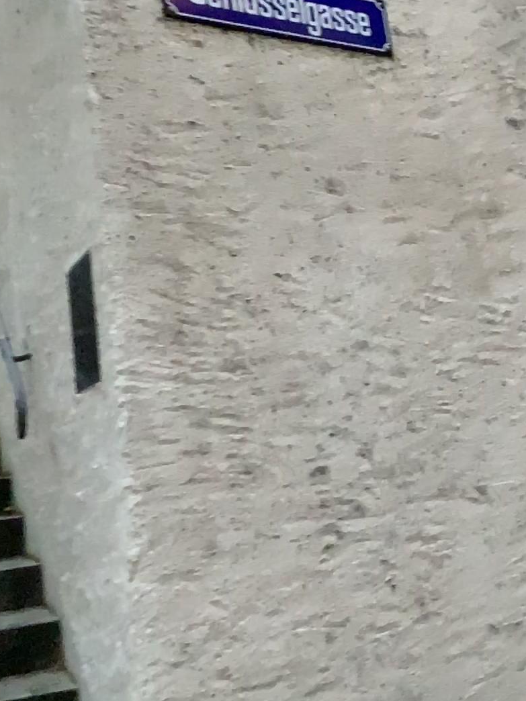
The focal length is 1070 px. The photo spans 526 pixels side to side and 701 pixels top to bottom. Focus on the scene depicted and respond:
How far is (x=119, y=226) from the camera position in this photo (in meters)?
2.89

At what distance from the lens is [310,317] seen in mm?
3186

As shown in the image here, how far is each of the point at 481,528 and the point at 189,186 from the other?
1.40 metres

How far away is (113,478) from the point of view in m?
2.84

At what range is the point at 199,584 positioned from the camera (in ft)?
9.15

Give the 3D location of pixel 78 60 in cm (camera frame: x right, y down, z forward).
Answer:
(-55, -86, 316)

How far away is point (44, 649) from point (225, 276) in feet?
5.16

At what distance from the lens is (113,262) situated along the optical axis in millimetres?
2884

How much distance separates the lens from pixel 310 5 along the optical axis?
344 cm

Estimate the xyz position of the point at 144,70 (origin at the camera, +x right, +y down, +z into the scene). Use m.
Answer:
(-0.34, -0.80, 3.01)

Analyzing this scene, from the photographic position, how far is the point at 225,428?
294 centimetres

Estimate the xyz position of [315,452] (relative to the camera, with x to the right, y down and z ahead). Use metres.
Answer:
(0.15, 0.29, 3.09)

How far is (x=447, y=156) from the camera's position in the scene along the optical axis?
3.66 m

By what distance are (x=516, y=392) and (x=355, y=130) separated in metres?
1.03

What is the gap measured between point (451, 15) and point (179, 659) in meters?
2.45

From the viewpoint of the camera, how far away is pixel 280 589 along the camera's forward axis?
9.59ft
